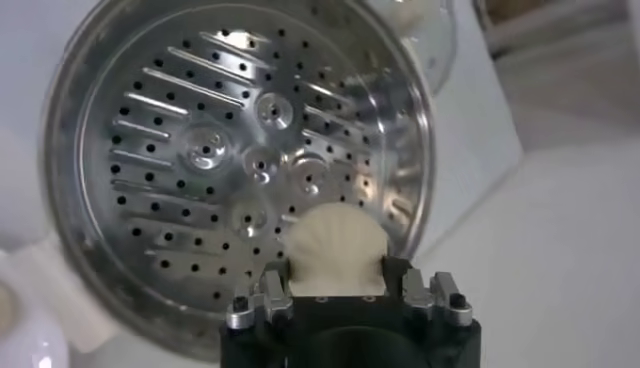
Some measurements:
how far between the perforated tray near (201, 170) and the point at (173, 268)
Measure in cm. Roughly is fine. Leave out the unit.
9
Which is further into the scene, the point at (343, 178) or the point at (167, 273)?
point at (343, 178)
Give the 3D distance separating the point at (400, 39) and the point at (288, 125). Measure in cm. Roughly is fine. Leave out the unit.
13
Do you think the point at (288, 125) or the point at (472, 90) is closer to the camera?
point at (288, 125)
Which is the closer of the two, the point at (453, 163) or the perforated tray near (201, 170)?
perforated tray near (201, 170)
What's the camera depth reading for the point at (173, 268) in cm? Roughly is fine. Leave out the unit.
28
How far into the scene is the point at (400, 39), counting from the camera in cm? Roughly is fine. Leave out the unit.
28
